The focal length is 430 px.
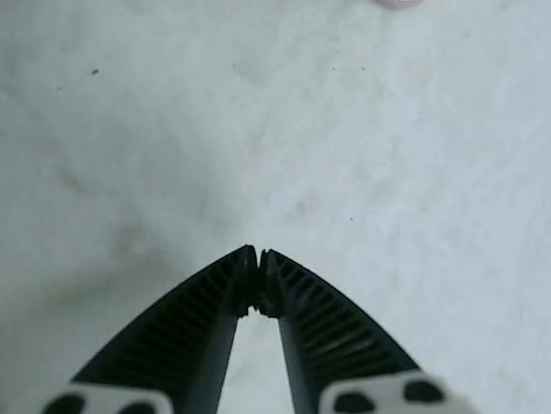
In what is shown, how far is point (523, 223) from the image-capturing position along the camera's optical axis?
23.0 centimetres

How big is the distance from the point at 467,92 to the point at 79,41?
17.8 centimetres

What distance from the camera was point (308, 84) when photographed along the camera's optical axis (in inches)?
7.46

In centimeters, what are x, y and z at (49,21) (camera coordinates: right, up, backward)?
(-7.8, 6.4, -15.2)

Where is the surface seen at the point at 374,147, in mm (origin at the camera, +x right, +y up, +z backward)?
(46, 28, -200)

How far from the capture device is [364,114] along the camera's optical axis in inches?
7.83

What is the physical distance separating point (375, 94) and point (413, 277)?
88 mm

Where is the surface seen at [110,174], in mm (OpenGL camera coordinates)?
(-60, 12, -159)

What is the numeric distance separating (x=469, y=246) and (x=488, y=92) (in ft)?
0.265

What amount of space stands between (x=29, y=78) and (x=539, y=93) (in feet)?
0.813

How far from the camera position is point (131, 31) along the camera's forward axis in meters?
0.162

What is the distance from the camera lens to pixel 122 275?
0.159 metres

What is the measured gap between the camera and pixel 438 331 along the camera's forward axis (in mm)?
207

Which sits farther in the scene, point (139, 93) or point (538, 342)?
point (538, 342)

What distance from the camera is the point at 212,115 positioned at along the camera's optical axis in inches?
6.84

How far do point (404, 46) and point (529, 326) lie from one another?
16.1cm

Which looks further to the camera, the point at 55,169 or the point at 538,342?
the point at 538,342

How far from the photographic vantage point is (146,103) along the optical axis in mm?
164

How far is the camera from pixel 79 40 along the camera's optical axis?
0.511ft

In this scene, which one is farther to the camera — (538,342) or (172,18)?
(538,342)

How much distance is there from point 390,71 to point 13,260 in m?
0.172
